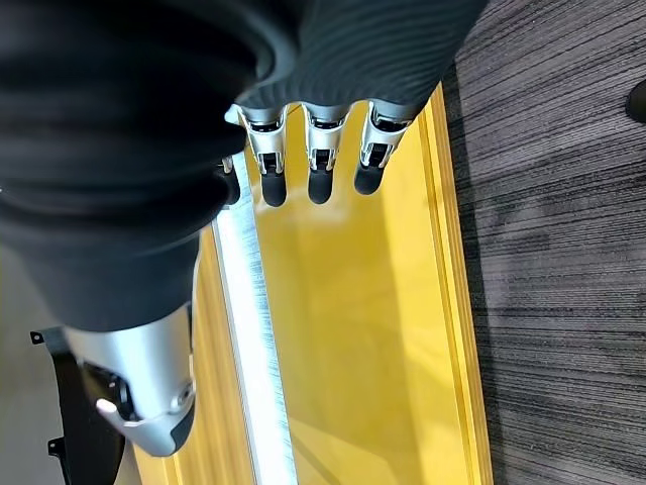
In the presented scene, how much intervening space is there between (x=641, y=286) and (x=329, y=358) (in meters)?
0.375

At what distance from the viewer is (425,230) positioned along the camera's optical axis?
33.3cm

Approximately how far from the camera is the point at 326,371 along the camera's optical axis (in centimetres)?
49.4

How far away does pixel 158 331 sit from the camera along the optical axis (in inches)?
2.67

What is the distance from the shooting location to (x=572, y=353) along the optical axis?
1.252 ft

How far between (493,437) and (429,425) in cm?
17.7

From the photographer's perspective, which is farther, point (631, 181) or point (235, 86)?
point (631, 181)

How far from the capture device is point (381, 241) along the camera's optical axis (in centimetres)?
37.9

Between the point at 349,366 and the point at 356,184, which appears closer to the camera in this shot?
the point at 356,184

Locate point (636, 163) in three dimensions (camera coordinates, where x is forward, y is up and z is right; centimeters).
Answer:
(32.3, 9.8, 34.0)

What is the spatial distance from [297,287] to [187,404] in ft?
1.439

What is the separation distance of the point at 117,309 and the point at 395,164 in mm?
335

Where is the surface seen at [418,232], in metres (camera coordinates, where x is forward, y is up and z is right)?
(0.339, 0.026, 0.119)

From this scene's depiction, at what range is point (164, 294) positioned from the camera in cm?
6.4

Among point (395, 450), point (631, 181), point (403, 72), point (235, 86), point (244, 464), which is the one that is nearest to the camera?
point (235, 86)

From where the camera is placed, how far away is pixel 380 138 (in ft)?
0.439

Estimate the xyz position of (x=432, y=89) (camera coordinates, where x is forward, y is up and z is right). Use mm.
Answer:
(91, 48, 36)

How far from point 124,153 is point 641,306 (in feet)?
1.586

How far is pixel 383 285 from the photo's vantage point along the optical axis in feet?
1.266

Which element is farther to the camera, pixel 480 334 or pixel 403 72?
pixel 480 334

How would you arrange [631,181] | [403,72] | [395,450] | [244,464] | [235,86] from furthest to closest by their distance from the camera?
1. [395,450]
2. [631,181]
3. [244,464]
4. [403,72]
5. [235,86]

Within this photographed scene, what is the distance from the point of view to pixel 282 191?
0.170 m

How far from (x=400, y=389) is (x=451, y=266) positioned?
170 millimetres
